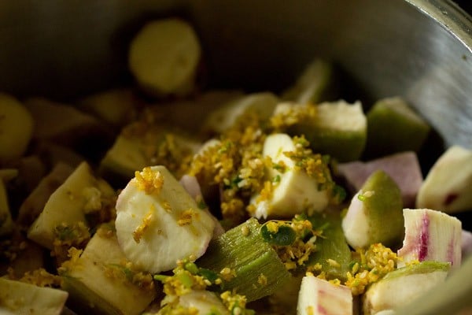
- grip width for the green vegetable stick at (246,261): 2 cm
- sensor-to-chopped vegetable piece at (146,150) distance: 34 cm
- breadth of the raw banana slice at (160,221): 3 cm
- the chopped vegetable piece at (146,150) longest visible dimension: 4 cm
